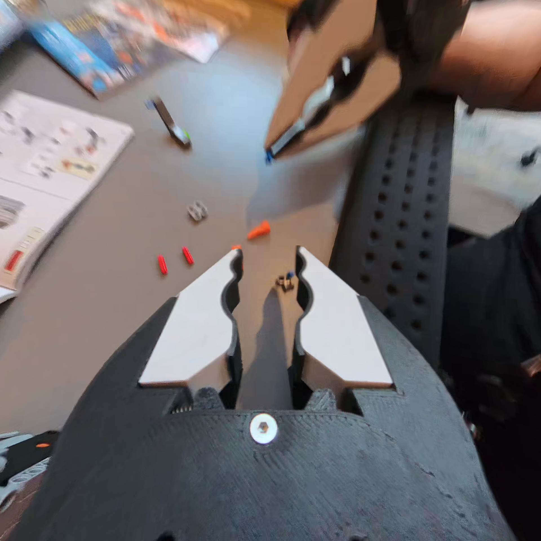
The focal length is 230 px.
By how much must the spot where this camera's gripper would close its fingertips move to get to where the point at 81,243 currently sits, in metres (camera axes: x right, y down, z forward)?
(-0.162, -0.009, 0.042)

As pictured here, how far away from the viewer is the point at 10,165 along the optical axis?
0.208 m

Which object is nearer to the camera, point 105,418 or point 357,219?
point 105,418

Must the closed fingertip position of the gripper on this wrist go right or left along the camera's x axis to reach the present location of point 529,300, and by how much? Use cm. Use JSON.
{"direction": "right", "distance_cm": 22.4}

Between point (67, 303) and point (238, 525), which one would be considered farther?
point (67, 303)

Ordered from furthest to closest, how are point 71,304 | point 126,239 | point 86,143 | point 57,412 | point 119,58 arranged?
point 119,58 > point 86,143 > point 126,239 > point 71,304 > point 57,412

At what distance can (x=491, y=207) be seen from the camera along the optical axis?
38.8 centimetres

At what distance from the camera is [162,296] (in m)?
0.187

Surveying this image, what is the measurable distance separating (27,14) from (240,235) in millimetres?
329

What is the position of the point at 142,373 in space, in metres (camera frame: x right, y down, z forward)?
(-0.037, 0.030, 0.066)

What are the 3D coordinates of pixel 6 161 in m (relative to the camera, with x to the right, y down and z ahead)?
(-0.243, -0.101, 0.209)

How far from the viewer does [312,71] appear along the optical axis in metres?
0.138

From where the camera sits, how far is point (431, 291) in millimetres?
192

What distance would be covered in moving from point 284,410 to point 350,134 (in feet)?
0.978

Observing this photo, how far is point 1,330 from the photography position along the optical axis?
0.548 ft

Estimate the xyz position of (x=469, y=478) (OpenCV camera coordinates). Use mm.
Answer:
(40, 42, 46)

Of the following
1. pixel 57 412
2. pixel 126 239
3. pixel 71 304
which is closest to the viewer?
pixel 57 412

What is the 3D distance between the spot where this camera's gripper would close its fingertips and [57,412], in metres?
0.182

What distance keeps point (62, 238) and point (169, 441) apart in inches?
8.78

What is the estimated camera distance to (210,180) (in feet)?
0.752

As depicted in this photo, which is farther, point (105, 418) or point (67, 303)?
point (67, 303)

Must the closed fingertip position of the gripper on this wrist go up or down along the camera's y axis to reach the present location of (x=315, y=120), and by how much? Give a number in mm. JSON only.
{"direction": "up", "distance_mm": 92}

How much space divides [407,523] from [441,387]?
0.114ft

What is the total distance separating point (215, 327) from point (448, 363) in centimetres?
24.4

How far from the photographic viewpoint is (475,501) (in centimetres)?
4.3

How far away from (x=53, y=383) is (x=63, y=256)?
0.098m

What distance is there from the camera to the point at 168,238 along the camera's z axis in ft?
0.670
